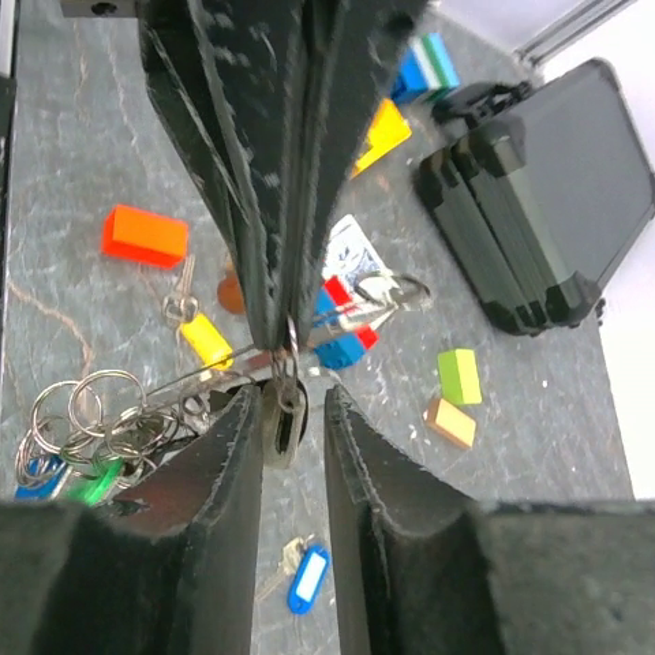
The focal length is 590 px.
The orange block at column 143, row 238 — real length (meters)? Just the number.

0.055

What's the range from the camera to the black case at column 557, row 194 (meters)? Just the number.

0.563

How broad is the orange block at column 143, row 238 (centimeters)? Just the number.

3.4

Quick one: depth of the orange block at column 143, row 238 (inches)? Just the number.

15.2

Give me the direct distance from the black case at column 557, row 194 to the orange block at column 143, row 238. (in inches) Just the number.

15.6

